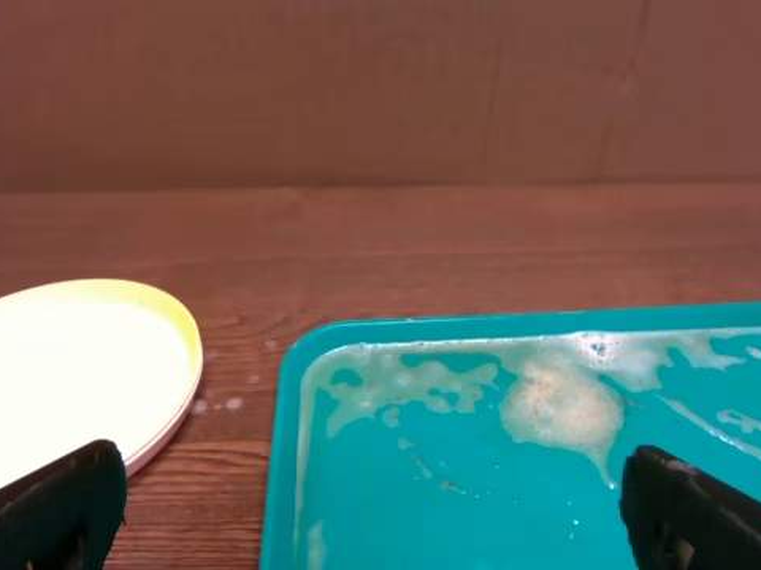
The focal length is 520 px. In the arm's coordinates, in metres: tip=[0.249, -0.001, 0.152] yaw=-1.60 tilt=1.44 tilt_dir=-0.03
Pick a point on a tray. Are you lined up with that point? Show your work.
Tray: at (343, 477)
Spot straight below the gripper: below the image
Offset right in the image ≈ -0.014 m
Offset up in the image ≈ 0.114 m
Image right, in the arm's axes = (cos(yaw), sin(yaw)) = (cos(-1.60), sin(-1.60)) = (-0.029, -1.000)
Image up, in the arm's axes = (-sin(yaw), cos(yaw)) = (1.000, -0.029)
Move = offset right * image right + offset up * image up = -0.014 * (-0.029, -1.000) + 0.114 * (1.000, -0.029) = (0.114, 0.011) m
Target = tip + move = (0.249, -0.001) + (0.114, 0.011) = (0.363, 0.010) m
Length of the move = sqrt(0.114^2 + 0.011^2) = 0.115 m
Lined up (within 0.02 m)? 0.115 >= 0.02, so no
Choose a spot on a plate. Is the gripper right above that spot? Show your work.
Plate: at (26, 388)
Spot straight below the gripper: below the image
Offset right in the image ≈ -0.217 m
Offset up in the image ≈ 0.170 m
Image right, in the arm's axes = (cos(yaw), sin(yaw)) = (cos(-1.60), sin(-1.60)) = (-0.029, -1.000)
Image up, in the arm's axes = (-sin(yaw), cos(yaw)) = (1.000, -0.029)
Move = offset right * image right + offset up * image up = -0.217 * (-0.029, -1.000) + 0.170 * (1.000, -0.029) = (0.176, 0.212) m
Target = tip + move = (0.249, -0.001) + (0.176, 0.212) = (0.425, 0.211) m
Length of the move = sqrt(0.176^2 + 0.212^2) = 0.276 m
Lined up (within 0.02 m)? 0.276 >= 0.02, so no
